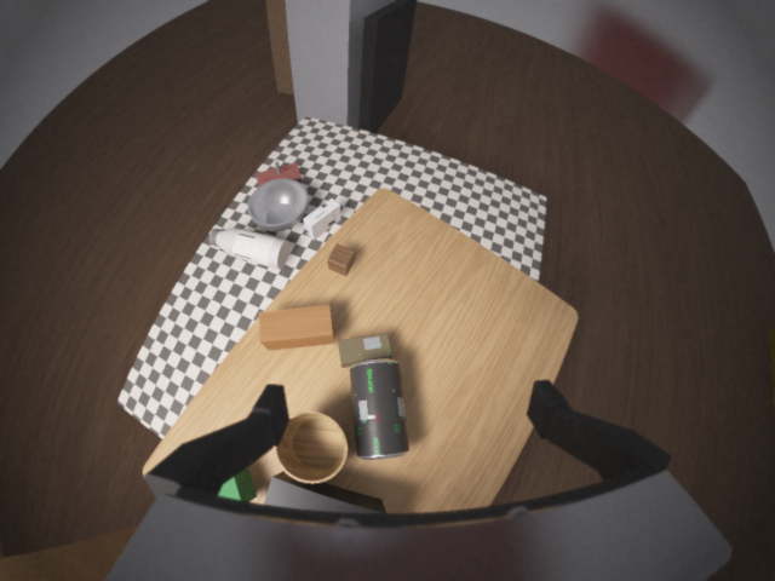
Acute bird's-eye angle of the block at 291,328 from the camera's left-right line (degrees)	9°
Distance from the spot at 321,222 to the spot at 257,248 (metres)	0.110m
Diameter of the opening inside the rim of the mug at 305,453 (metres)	0.078m
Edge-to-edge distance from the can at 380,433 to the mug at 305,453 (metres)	0.012m
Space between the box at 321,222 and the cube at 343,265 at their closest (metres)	0.046m
